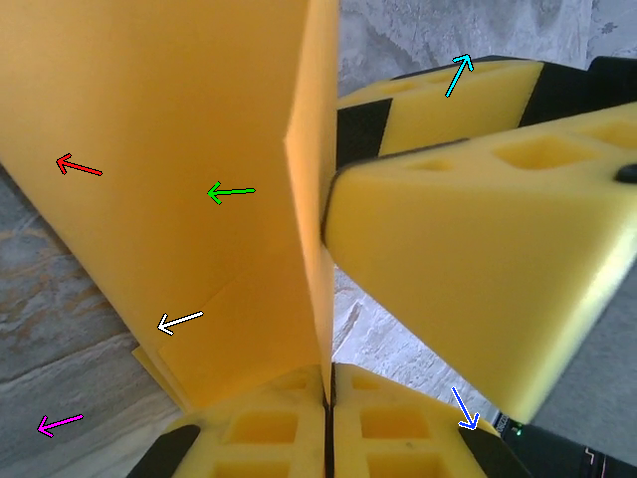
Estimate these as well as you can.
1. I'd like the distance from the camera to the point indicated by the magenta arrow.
67 millimeters
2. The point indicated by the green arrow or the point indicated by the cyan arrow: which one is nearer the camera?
The point indicated by the green arrow
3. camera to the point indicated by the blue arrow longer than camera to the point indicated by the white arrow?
No
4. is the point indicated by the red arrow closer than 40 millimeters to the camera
No
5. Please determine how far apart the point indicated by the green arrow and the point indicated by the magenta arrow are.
52 millimeters
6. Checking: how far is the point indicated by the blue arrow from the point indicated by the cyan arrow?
174 millimeters
